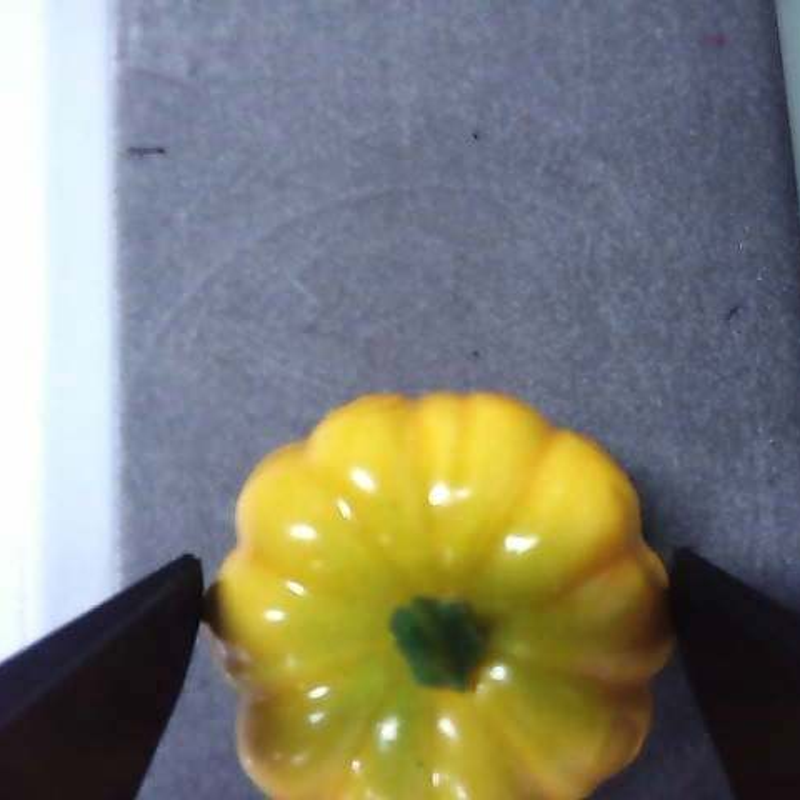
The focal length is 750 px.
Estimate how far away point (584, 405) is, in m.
0.169
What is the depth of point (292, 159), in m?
0.175
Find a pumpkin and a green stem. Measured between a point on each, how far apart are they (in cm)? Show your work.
Pumpkin: at (440, 499), depth ≈ 10.5 cm
Green stem: at (440, 644), depth ≈ 9.8 cm
Difference across the image ≈ 1.8 cm
Depth difference = 10.5 − 9.8 = 0.7 cm
Straight-line distance = √(difference across the image² + depth difference²) = √(1.8² + 0.7²) = 1.9 cm
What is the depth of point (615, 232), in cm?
17.3
